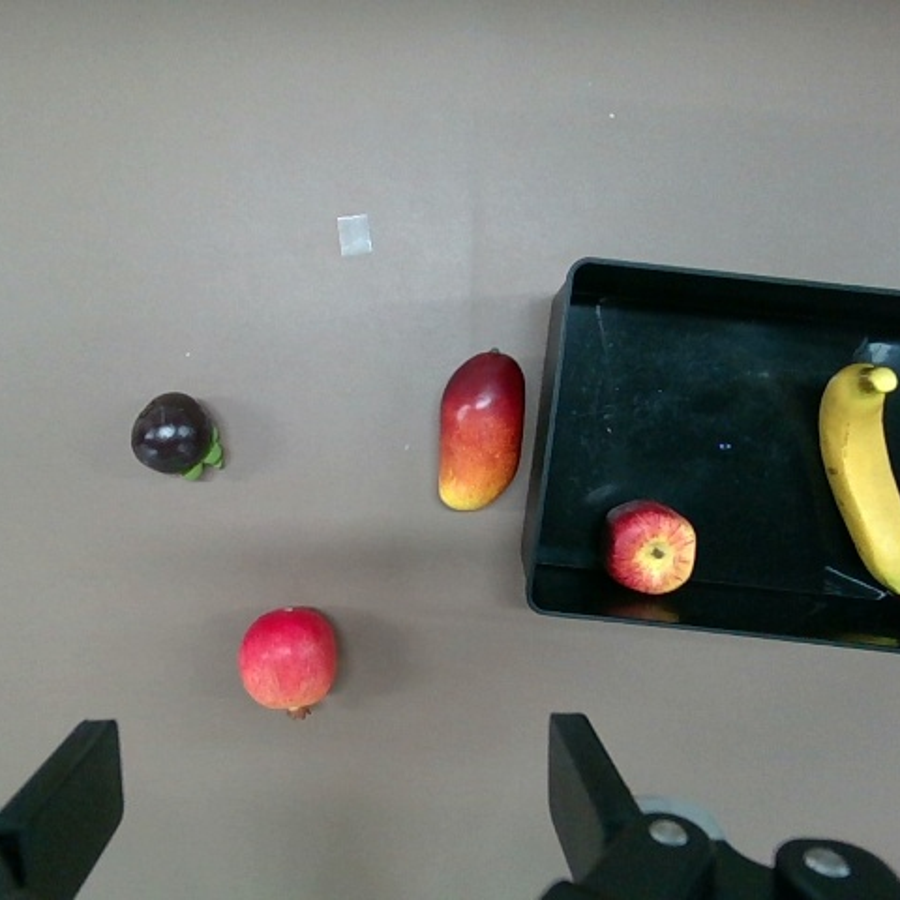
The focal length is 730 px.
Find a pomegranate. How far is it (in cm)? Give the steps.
Pixel: (289, 657)
Edges: (287, 608), (287, 713)
Size in the image = 713 - 608 = 105 px
Real size ≈ 8.0 cm
Depth = focal length × real size / size in the image = 730 × 8.0 / 105 = 55.6 cm
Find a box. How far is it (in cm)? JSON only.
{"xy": [565, 565], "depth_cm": 59.6}
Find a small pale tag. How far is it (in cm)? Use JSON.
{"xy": [355, 235], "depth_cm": 56.7}
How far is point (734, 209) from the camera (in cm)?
55.6
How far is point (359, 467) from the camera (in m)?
0.591
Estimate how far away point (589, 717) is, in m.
0.611
